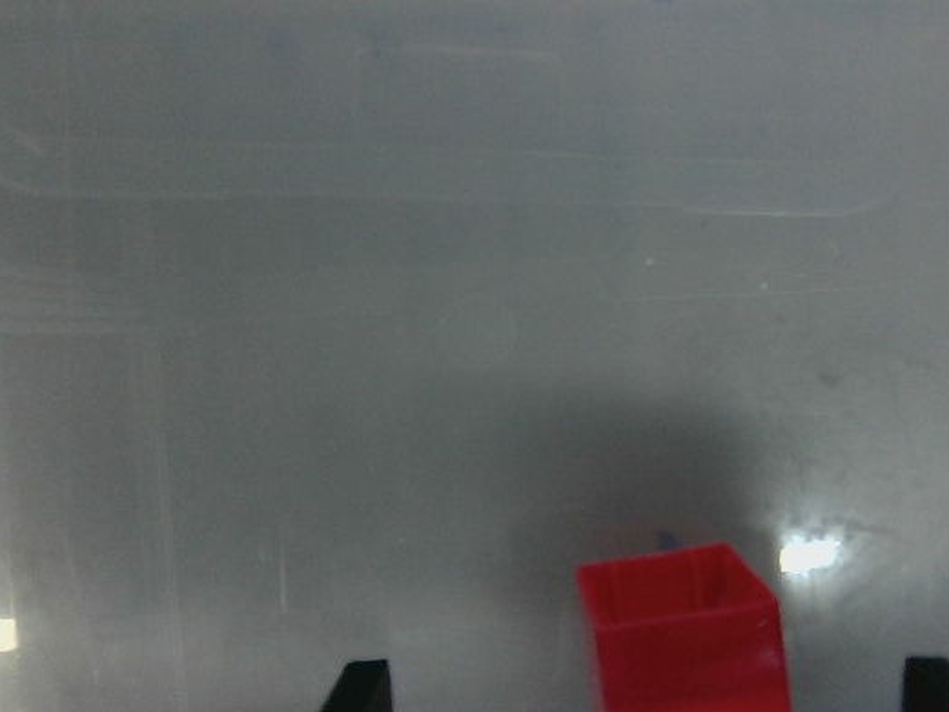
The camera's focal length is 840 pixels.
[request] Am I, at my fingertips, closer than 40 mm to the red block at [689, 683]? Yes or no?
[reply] yes
